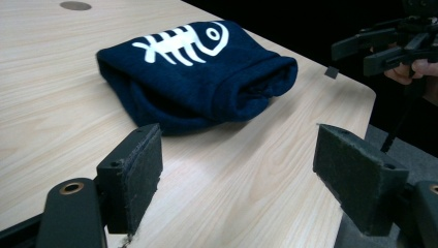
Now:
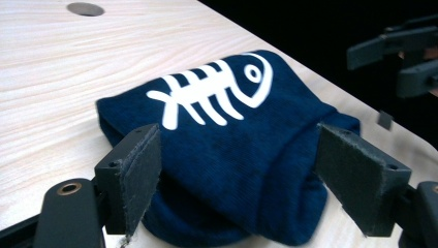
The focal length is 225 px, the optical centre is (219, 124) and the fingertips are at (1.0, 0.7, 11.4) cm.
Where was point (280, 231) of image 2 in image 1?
[225, 112]
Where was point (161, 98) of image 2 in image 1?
[143, 47]
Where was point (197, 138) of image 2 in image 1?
[170, 69]
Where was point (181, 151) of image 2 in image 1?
[158, 73]
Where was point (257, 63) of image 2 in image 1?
[216, 27]
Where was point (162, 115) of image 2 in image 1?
[144, 55]
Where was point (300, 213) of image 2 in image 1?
[243, 106]
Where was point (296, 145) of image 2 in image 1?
[243, 71]
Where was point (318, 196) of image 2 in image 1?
[259, 100]
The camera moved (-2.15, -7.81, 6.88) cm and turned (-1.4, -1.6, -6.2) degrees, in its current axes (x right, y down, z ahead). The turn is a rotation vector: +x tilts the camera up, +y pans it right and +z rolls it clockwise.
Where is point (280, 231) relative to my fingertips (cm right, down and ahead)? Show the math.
Same point in image 1: (225, 112)
Lens distortion: small
Without the rotation = (225, 112) rotated by (1.4, 1.6, 6.2) degrees = (233, 108)
Disparity in y = 108 - 231 = -123 px
Pixels from centre = 108 - 124 = -16 px
Depth = (focal length * move down - pixels from centre * move ahead) / disparity = (225 * (-7.81) - (-16) * 6.88) / (-123) = (-1757.25 - (-110.08)) / (-123) = -1647.17 / (-123) = 13.4 cm
Right of the camera = (x - centre x) * depth / focal length = (280 - 219) * 13.4 / 225 = 3.6 cm
Down from the camera = (y - centre y) * depth / focal length = (231 - 124) * 13.4 / 225 = 6.4 cm
Offset = (right, down, depth) - fingertips = (3.6, 6.4, 13.4) - (1.0, 0.7, 11.4) = (2.6, 5.7, 2.0) cm
Between the fingers? no
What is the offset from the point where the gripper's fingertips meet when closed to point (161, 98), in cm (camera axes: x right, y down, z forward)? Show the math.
Same point in image 1: (143, 47)
Lens distortion: small
Without the rotation = (143, 47) rotated by (1.4, 1.6, 6.2) degrees = (158, 34)
Disparity in y = 34 - 98 = -64 px
Pixels from centre = 34 - 124 = -90 px
Depth = (focal length * move down - pixels from centre * move ahead) / disparity = (225 * (-7.81) - (-90) * 6.88) / (-64) = (-1757.25 - (-619.2)) / (-64) = -1138.05 / (-64) = 17.8 cm
Right of the camera = (x - centre x) * depth / focal length = (161 - 219) * 17.8 / 225 = -4.6 cm
Down from the camera = (y - centre y) * depth / focal length = (98 - 124) * 17.8 / 225 = -2.1 cm
Offset = (right, down, depth) - fingertips = (-4.6, -2.1, 17.8) - (1.0, 0.7, 11.4) = (-5.6, -2.8, 6.4) cm
Between the fingers? no
